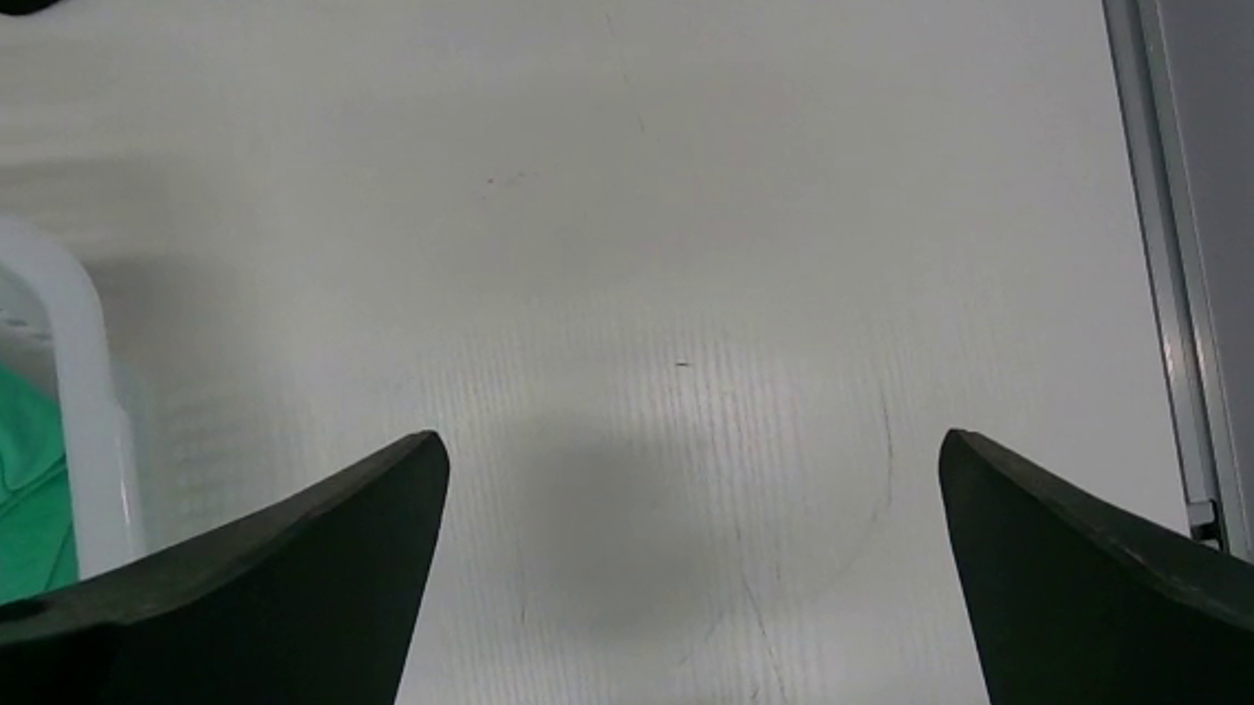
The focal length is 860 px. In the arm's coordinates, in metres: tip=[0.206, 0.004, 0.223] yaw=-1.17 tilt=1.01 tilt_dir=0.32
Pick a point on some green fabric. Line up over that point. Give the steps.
Green fabric: pixel (29, 503)
Where the gripper would land: (629, 456)
Offset right in the image ≈ -0.210 m
Offset up in the image ≈ -0.016 m
Image right, in the arm's axes = (cos(yaw), sin(yaw)) = (cos(-1.17), sin(-1.17)) = (0.390, -0.921)
Image up, in the arm's axes = (-sin(yaw), cos(yaw)) = (0.921, 0.390)
Move = offset right * image right + offset up * image up = -0.210 * (0.390, -0.921) + (-0.016) * (0.921, 0.390) = (-0.097, 0.187) m
Target = tip + move = (0.206, 0.004) + (-0.097, 0.187) = (0.109, 0.191) m
Distance to move = sqrt((-0.097)^2 + 0.187^2) = 0.211 m
Lined up before moving (within 0.02 m)? 0.211 >= 0.02, so no
